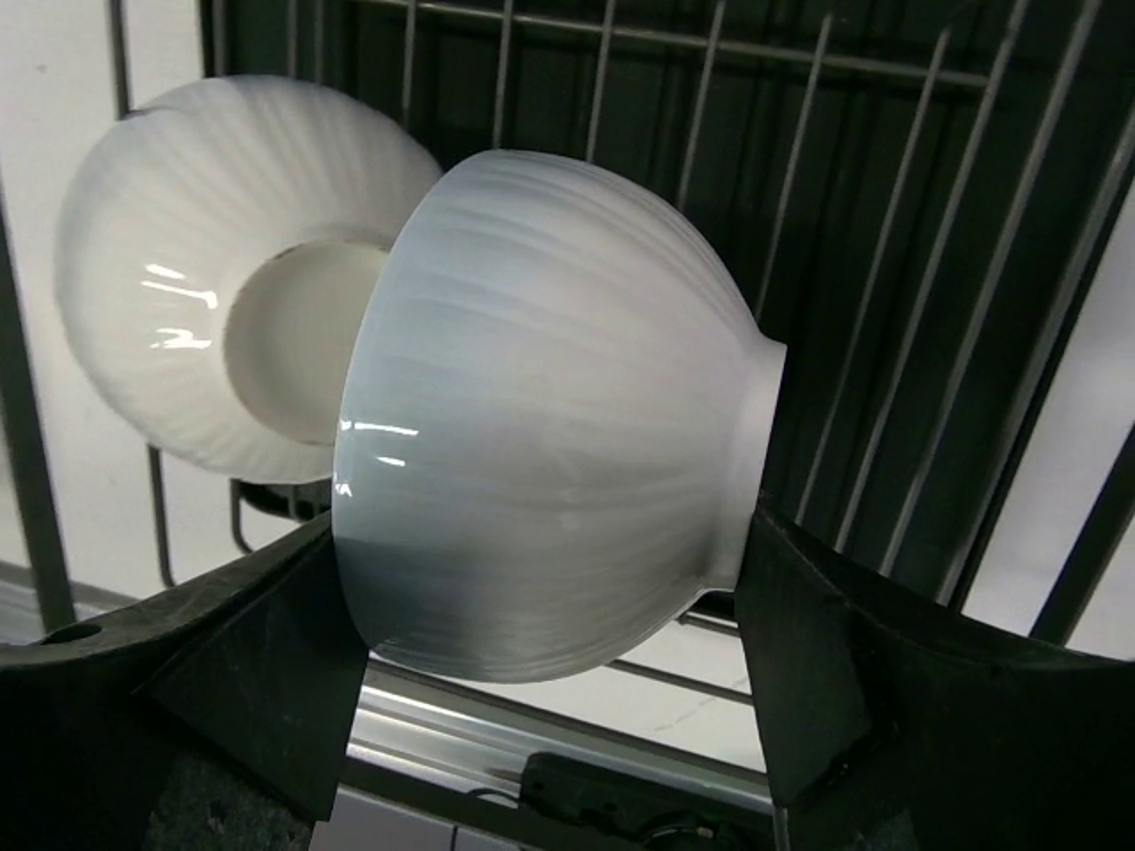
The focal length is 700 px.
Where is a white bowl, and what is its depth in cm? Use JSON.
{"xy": [234, 213], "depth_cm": 15.6}
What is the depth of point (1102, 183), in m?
0.206
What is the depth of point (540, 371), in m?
0.110
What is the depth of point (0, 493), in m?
0.401
